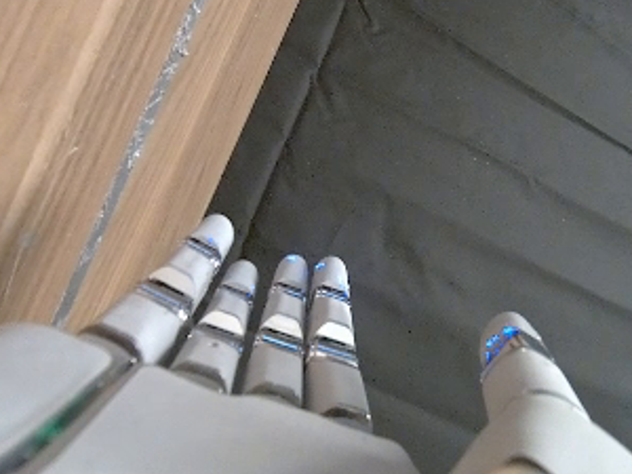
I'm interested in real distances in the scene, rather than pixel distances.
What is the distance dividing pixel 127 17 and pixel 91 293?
165mm

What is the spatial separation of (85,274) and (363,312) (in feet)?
1.068

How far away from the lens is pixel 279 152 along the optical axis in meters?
0.551

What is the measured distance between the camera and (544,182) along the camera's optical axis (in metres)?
0.566

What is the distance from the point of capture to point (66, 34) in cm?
18.9

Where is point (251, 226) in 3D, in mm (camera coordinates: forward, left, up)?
(545, 71, 9)

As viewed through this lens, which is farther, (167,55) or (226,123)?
(226,123)

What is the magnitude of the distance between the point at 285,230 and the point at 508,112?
0.298m

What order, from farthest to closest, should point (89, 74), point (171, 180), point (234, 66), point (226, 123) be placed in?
point (226, 123) > point (234, 66) > point (171, 180) > point (89, 74)

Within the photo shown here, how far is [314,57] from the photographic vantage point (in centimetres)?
55.8

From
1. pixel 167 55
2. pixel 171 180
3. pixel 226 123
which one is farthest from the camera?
pixel 226 123

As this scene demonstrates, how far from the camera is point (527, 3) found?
22.63 inches

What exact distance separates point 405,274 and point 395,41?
0.823 feet

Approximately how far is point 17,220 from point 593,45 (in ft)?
2.065

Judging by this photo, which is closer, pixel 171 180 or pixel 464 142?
pixel 171 180

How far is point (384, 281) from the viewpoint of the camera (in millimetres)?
549

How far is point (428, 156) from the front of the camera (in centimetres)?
55.9

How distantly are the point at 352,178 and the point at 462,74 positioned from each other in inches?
6.84

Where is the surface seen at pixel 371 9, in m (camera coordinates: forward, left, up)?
(0.564, -0.067, 0.239)

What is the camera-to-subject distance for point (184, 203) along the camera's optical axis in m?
0.436

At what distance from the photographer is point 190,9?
0.944ft

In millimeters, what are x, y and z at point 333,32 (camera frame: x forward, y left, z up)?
(561, -23, 213)

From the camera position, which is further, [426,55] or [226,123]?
[426,55]
